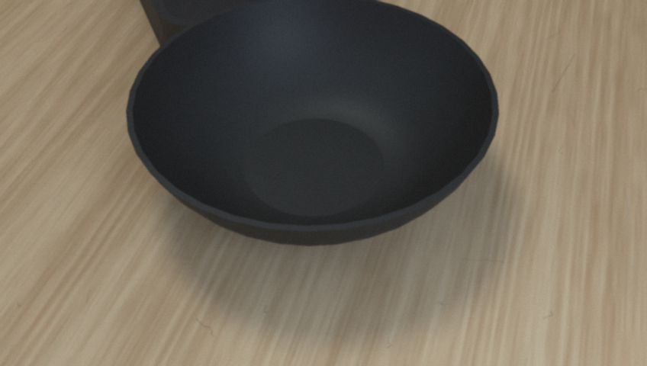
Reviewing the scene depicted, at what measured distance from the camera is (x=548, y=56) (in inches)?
18.04

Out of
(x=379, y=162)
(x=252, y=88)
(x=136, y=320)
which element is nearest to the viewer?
(x=136, y=320)

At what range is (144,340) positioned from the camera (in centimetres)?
31.8

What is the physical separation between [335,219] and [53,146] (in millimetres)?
163

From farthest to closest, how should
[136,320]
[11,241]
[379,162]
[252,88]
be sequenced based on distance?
[252,88] → [379,162] → [11,241] → [136,320]

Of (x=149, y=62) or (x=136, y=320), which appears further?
(x=149, y=62)

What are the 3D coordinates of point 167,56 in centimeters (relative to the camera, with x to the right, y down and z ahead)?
(-8.0, -6.5, 38.1)

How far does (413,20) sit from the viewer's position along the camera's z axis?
40.0 centimetres

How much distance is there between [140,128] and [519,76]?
0.229 metres

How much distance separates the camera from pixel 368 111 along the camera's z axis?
0.413 metres

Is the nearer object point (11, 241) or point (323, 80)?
point (11, 241)

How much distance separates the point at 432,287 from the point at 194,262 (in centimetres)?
11.1

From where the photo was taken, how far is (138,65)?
456 mm

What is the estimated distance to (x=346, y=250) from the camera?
13.86 inches

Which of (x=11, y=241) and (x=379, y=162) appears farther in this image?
(x=379, y=162)

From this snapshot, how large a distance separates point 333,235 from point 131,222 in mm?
119

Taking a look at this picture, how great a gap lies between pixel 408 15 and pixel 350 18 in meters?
0.034

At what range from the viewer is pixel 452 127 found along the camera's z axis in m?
0.374

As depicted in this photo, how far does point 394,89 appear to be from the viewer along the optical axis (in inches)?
16.09

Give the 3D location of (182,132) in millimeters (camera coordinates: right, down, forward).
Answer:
(-72, -26, 379)

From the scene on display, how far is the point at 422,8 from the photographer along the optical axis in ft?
1.633

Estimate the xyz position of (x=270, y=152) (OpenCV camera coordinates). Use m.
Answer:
(-0.028, -0.016, 0.394)

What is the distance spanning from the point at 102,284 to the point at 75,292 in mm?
12
